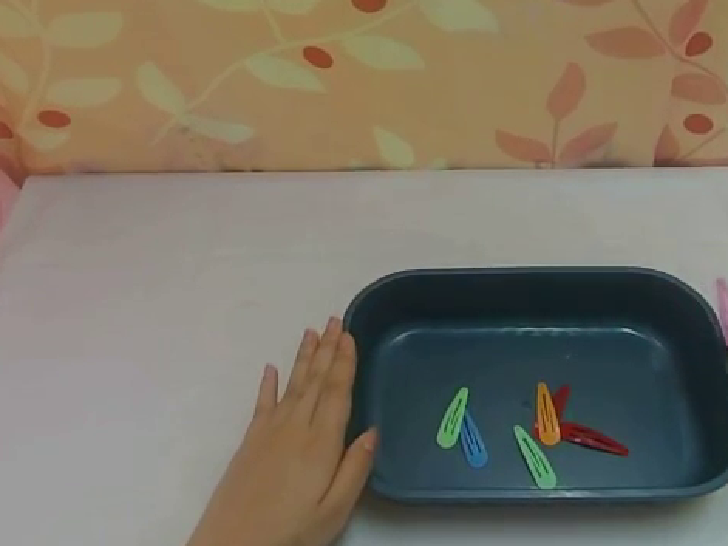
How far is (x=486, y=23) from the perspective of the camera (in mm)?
492

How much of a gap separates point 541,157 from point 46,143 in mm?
429

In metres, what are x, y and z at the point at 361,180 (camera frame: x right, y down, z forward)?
(-0.003, -0.092, 0.647)

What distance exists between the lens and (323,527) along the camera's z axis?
1.312 ft

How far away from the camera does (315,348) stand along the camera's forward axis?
1.553ft

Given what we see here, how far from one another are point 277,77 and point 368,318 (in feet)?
0.733

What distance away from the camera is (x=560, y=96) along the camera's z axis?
22.08 inches

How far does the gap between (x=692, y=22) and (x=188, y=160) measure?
17.33 inches

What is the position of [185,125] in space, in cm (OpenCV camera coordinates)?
(-15.0, -13.8, 61.3)

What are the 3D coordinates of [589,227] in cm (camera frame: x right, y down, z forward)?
(18.7, -4.1, 58.6)

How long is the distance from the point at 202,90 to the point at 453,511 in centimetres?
38.7

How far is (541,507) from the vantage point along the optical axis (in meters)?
0.466

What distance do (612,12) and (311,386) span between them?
35.2 cm

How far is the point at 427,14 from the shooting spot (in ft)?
1.575

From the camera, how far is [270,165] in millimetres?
659

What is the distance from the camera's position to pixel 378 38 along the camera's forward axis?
0.509 m

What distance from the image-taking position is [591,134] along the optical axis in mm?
599
